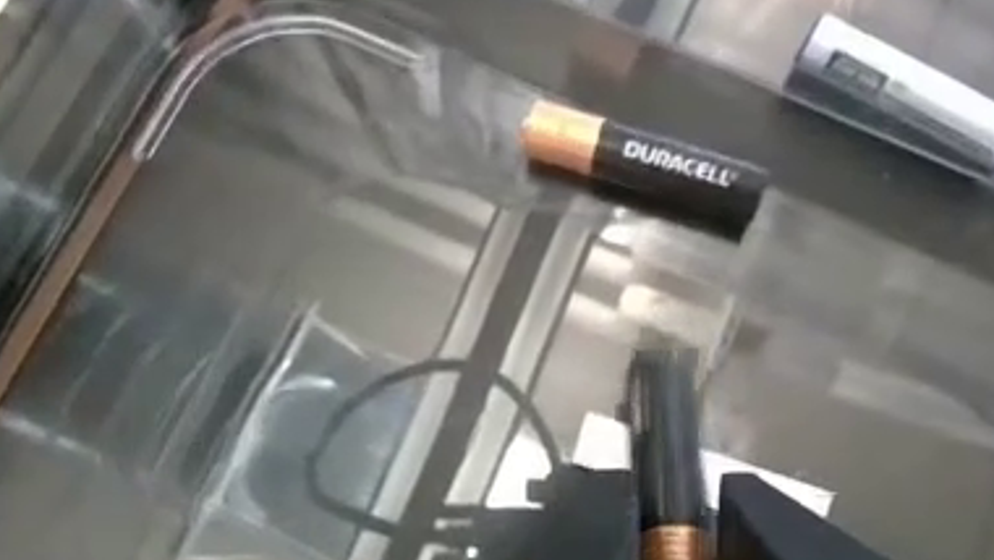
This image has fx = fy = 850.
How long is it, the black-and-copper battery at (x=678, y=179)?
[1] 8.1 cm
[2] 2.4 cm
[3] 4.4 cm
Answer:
3
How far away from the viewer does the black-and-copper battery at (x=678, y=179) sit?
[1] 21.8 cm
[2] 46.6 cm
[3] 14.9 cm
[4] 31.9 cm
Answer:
3
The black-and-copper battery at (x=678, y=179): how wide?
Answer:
1.3 cm
